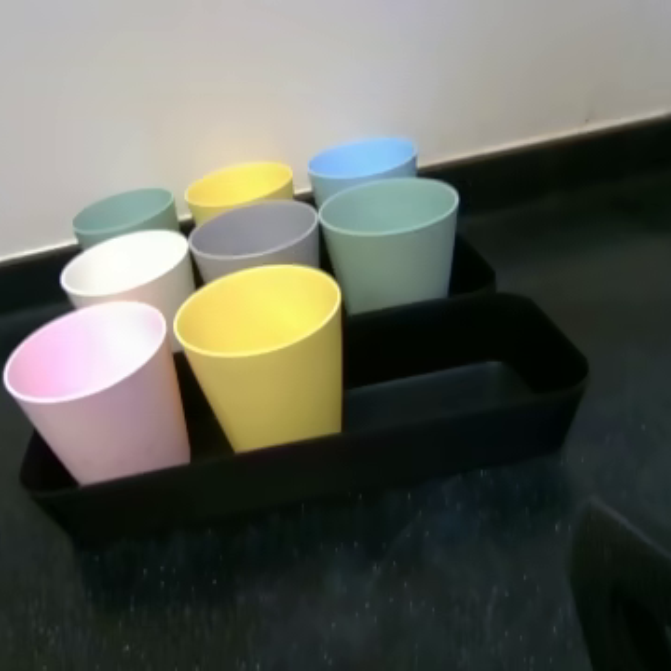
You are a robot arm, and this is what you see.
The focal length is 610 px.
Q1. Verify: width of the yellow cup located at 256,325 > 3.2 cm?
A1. yes

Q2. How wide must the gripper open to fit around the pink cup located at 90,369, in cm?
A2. 6.5 cm

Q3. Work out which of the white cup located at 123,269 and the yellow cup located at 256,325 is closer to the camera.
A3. the yellow cup

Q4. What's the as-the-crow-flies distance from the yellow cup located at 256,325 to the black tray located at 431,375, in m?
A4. 0.108 m

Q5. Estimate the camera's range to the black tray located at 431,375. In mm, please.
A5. 341 mm

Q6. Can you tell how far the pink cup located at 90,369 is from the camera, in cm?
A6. 30.3 cm

